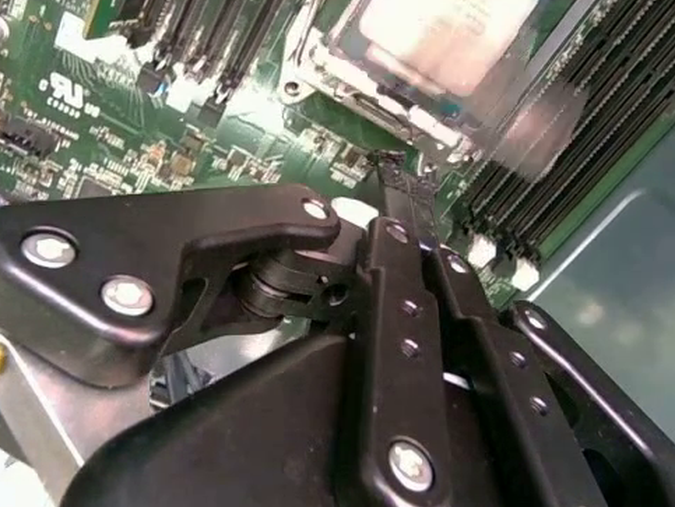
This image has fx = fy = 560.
Prompt: Figure out whether point (x=484, y=229) or point (x=457, y=287) is nearer the camera.
Response: Point (x=457, y=287)

Prompt: Figure out whether the cpu cover seen at (x=365, y=92) or point (x=91, y=18) is nearer the camera.
Response: Point (x=91, y=18)

Prompt: Figure out whether point (x=87, y=416) or point (x=565, y=404) is nearer the camera.
Response: Point (x=87, y=416)

Prompt: Estimate the distance that separates point (x=615, y=27) and the cpu cover seen at (x=365, y=92).
Response: Roughly 8.1 centimeters

Prompt: Estimate the distance between the camera and point (x=615, y=27).
Response: Roughly 16.9 centimeters

Prompt: Work out how far point (x=57, y=109) is from the camera's viewpoint.
Response: Roughly 18.9 centimeters

